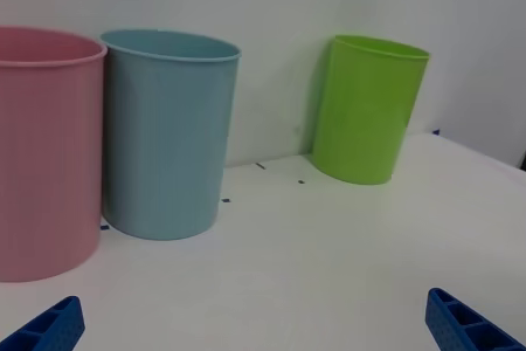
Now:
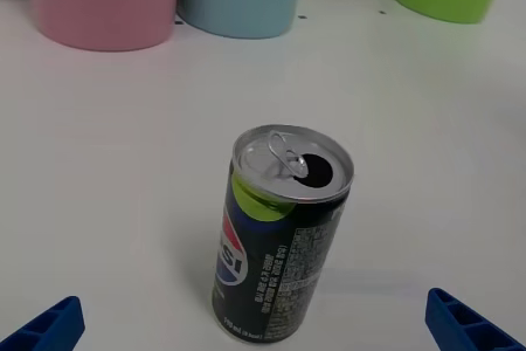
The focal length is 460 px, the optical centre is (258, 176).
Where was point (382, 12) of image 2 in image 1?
[301, 181]
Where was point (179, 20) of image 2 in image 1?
[106, 224]
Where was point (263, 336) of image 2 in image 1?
out of view
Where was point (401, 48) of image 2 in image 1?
[322, 225]
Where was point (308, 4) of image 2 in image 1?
[231, 182]
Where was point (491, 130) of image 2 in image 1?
[412, 321]
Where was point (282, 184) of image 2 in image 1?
out of view
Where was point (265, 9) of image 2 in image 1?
[190, 211]
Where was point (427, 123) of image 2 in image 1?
[352, 323]
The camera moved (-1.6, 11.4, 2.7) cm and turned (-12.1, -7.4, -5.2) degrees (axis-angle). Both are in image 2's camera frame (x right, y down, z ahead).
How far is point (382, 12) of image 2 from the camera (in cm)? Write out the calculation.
In image 1: (301, 181)
Lens distortion: small
Without the rotation = (301, 181) rotated by (12.1, 7.4, 5.2) degrees = (367, 89)
Disparity in y = 89 - 12 = 77 px
Pixels from centre = 89 - 176 = -87 px
Depth = (focal length * move down - pixels from centre * move ahead) / disparity = (460 * 11.4 - (-87) * 2.7) / 77 = (5244 - (-234.9)) / 77 = 5478.9 / 77 = 71.2 cm
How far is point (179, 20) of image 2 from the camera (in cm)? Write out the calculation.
In image 1: (106, 224)
Lens distortion: small
Without the rotation = (106, 224) rotated by (12.1, 7.4, 5.2) degrees = (170, 116)
Disparity in y = 116 - 20 = 96 px
Pixels from centre = 116 - 176 = -60 px
Depth = (focal length * move down - pixels from centre * move ahead) / disparity = (460 * 11.4 - (-60) * 2.7) / 96 = (5244 - (-162)) / 96 = 5406 / 96 = 56.3 cm
